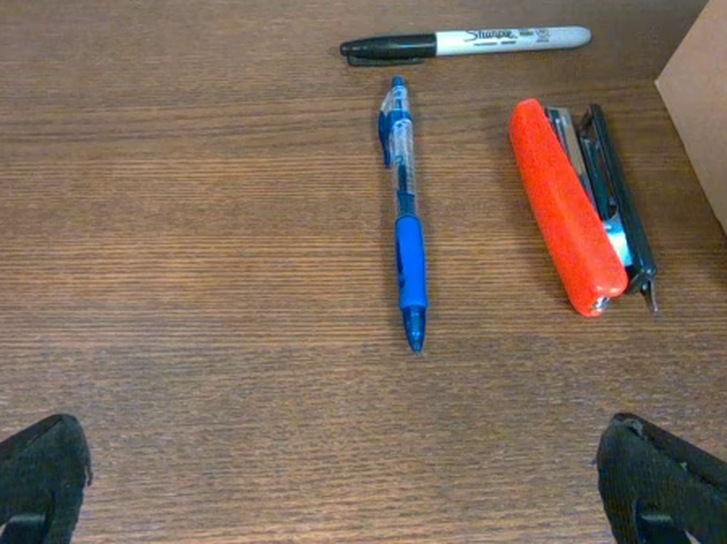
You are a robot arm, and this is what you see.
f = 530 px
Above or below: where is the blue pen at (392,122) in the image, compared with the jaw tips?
above
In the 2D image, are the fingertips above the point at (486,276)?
no
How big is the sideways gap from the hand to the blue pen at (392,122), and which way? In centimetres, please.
2.1cm to the right
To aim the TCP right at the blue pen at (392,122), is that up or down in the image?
up
